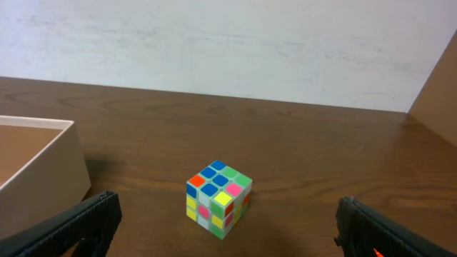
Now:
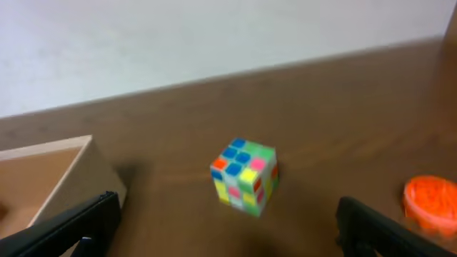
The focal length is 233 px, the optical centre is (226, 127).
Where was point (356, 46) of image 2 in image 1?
[337, 100]
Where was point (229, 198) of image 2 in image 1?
[196, 217]
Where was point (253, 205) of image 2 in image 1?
[220, 228]
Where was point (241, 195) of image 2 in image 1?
[210, 217]
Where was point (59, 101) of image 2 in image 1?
[37, 72]
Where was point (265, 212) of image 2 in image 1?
[228, 236]
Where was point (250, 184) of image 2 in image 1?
[223, 208]
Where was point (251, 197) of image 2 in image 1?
[220, 220]
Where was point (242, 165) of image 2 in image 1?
[218, 187]
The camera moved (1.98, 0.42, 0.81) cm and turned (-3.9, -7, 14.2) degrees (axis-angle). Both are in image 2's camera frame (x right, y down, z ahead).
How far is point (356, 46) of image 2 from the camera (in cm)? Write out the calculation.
In image 1: (337, 100)
Lens distortion: small
Corrected for the turn = (337, 100) rotated by (3.9, 7, -14.2) degrees = (363, 49)
Parallax in x = 363 - 356 = 7 px, too small to triangulate
Depth: about 57.3 cm
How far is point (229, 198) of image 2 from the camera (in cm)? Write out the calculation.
In image 1: (196, 217)
Lens distortion: small
Corrected for the turn = (196, 217) rotated by (3.9, 7, -14.2) degrees = (245, 200)
Parallax in x = 245 - 229 = 16 px
Pixels from centre = 245 - 226 = 19 px
Depth = (focal length * move right - pixels from centre * move ahead) / parallax = (233 * 1.98 - 19 * 0.81) / 16 = (461.34 - 15.39) / 16 = 445.95 / 16 = 27.9 cm
